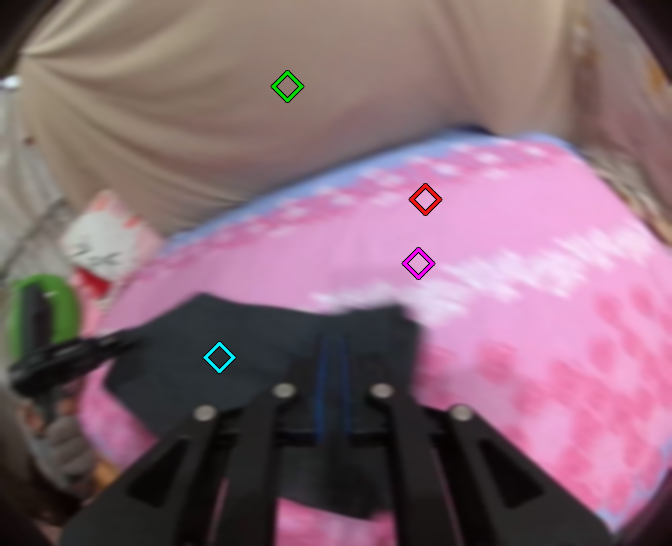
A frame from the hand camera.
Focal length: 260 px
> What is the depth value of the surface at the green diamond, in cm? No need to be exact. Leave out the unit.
34
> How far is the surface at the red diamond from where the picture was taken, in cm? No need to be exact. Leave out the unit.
33
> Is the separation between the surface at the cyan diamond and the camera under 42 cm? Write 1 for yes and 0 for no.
1
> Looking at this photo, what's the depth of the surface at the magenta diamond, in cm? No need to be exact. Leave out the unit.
25
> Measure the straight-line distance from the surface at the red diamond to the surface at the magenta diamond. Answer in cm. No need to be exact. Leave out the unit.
13
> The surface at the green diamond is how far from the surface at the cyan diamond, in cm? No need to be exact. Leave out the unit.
41
